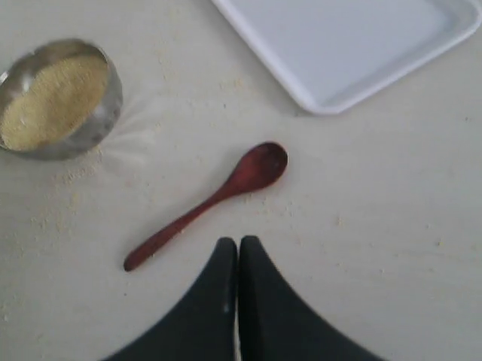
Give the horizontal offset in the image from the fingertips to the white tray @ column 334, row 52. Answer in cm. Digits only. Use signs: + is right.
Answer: 10.0
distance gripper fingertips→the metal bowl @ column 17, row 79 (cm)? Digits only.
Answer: 37.9
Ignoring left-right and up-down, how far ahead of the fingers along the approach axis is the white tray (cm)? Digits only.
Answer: 29.2
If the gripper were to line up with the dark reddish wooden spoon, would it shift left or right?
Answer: right
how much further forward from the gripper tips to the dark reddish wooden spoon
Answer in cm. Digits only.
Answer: 20.8
